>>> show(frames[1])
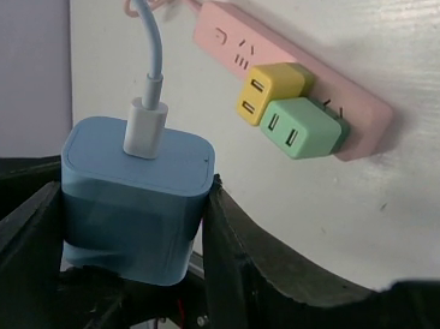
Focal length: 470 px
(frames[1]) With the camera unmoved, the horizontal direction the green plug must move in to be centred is left.
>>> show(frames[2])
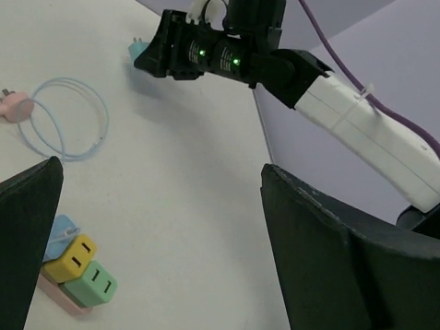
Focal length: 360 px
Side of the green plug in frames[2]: left.
